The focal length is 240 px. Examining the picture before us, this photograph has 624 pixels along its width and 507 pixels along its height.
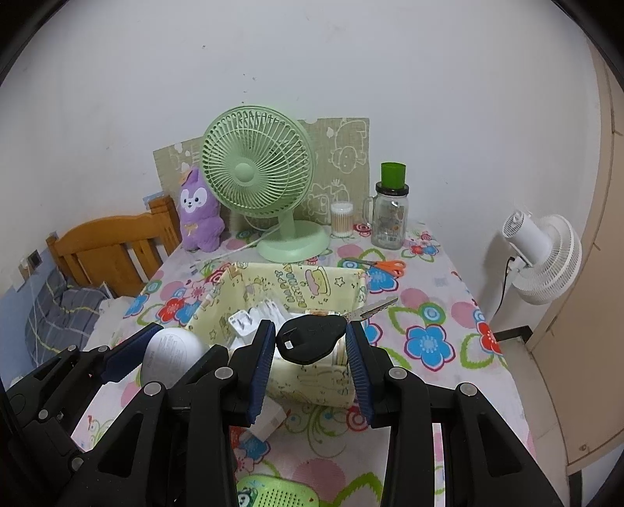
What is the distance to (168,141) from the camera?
517mm

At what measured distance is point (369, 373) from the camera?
80 millimetres

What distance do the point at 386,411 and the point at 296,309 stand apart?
30.5cm

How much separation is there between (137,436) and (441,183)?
28.24 inches

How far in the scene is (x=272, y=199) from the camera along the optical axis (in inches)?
15.74

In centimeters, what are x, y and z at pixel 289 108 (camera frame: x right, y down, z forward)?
(-4.8, -37.8, 47.9)

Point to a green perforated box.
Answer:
(273, 493)

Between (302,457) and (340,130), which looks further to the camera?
(340,130)

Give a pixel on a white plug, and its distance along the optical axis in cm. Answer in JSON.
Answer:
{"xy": [241, 324], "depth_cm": 29.8}

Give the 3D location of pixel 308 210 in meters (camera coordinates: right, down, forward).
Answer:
(-0.004, -0.154, 0.635)

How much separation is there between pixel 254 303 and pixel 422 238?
431 millimetres

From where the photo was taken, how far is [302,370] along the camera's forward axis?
20.4cm

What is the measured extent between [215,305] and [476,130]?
0.730m

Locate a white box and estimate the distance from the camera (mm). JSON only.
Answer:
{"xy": [269, 419], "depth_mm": 218}

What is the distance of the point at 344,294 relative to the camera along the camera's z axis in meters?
0.333

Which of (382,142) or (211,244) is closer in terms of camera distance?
(382,142)

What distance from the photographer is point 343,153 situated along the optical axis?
0.541 meters

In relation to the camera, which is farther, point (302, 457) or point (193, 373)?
point (302, 457)

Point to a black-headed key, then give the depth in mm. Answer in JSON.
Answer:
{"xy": [312, 337], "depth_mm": 122}

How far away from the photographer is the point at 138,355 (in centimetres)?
11.2

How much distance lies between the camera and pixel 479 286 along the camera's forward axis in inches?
29.79
